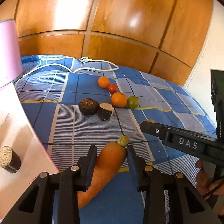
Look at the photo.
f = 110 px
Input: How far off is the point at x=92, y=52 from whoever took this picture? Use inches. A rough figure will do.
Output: 17
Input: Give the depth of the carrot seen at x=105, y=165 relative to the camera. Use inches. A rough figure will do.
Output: 4
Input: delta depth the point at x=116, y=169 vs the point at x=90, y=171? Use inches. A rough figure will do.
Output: 1
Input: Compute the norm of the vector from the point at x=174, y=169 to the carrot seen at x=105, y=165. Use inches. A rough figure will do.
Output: 6
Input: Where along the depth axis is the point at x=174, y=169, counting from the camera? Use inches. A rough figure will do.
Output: 6
